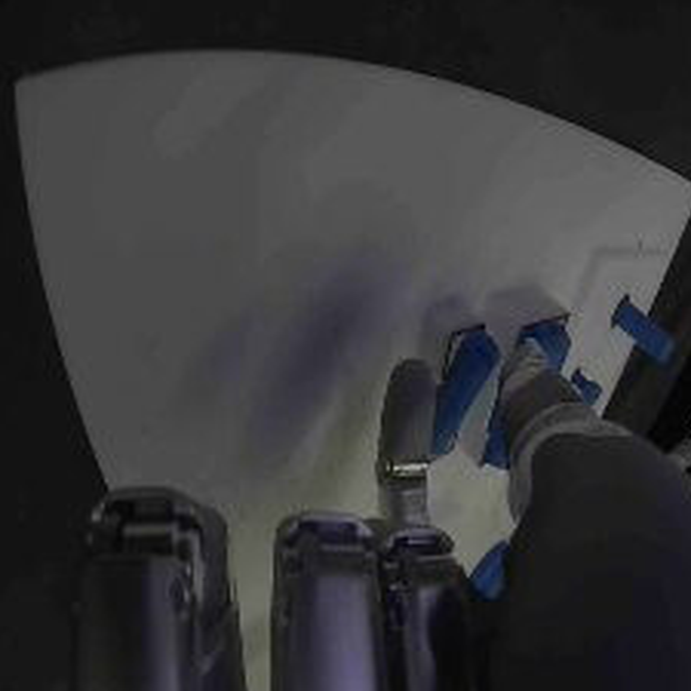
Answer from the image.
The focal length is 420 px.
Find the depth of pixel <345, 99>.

Close to 10.1 cm.

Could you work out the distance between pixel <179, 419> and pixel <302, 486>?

approx 5.5 cm

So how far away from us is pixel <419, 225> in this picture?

I'd say 13.0 cm.

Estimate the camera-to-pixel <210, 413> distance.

Estimated at 11.6 cm.

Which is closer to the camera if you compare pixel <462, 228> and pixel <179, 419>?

That would be pixel <179, 419>.

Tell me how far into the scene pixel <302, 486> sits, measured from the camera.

Pixel <302, 486> sits about 15.0 cm away.

